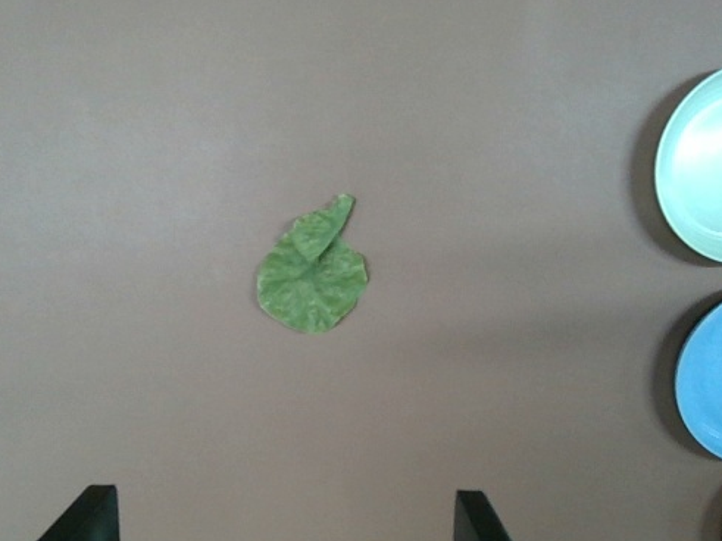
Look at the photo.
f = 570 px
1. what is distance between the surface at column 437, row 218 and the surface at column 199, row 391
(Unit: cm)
31.5cm
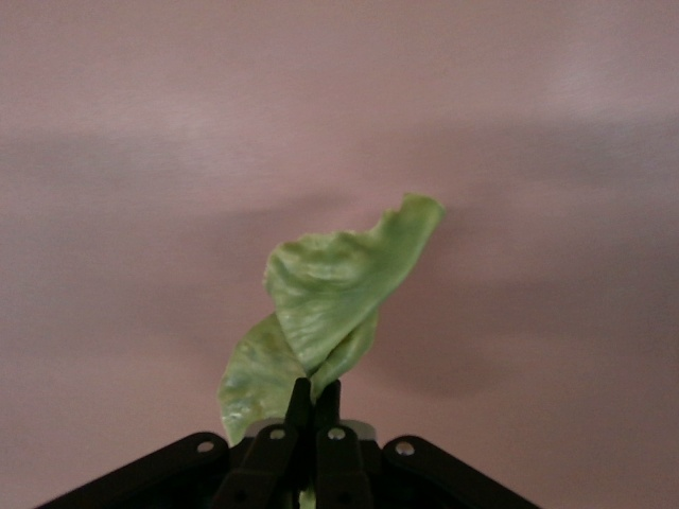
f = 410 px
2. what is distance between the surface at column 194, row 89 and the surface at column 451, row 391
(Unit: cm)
25.0cm
